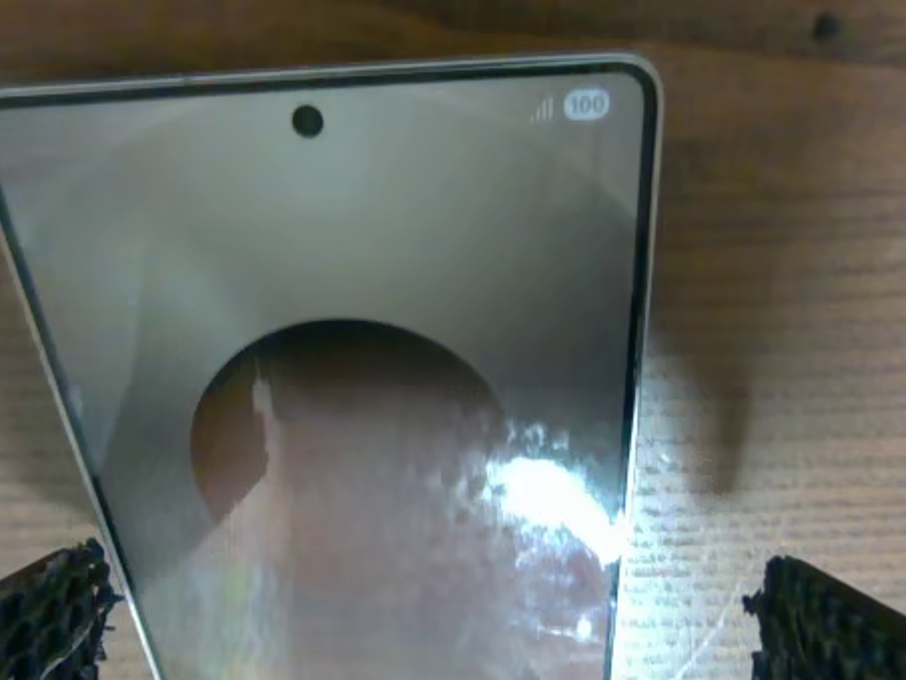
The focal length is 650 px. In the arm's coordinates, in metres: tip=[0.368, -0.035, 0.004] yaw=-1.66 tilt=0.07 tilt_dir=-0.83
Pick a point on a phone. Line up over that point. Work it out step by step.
Phone: pixel (327, 249)
Going straight down, the gripper lands at: (437, 556)
Gap right in the picture ≈ -0.014 m
Gap up in the picture ≈ 0.050 m
Picture right, in the arm's axes = (cos(yaw), sin(yaw)) = (cos(-1.66), sin(-1.66)) = (-0.089, -0.996)
Picture up, in the arm's axes = (-sin(yaw), cos(yaw)) = (0.996, -0.089)
Move = gap right × picture right + gap up × picture up = -0.014 × (-0.089, -0.996) + 0.050 × (0.996, -0.089) = (0.051, 0.009) m
Goal = tip + move = (0.368, -0.035) + (0.051, 0.009) = (0.419, -0.026) m
Distance to move = √(0.051² + 0.009²) = 0.052 m
Lined up before moving (within 0.02 m)? 0.052 ≥ 0.02, so no
